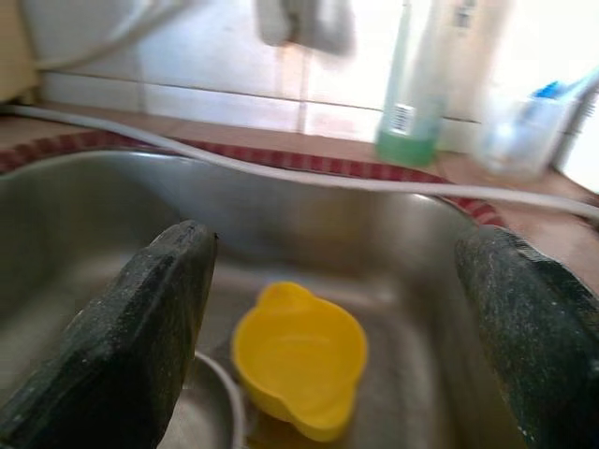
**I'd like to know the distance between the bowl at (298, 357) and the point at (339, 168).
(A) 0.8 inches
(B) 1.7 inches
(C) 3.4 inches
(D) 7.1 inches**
(D) 7.1 inches

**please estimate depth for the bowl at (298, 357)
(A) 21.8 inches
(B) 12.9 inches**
(B) 12.9 inches

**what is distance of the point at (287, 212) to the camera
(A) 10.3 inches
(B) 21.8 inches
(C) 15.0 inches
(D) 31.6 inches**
(C) 15.0 inches

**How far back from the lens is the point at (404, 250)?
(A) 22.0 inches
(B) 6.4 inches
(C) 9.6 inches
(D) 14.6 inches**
(D) 14.6 inches

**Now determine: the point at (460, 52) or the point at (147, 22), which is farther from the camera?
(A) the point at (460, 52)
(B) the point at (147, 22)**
(B) the point at (147, 22)

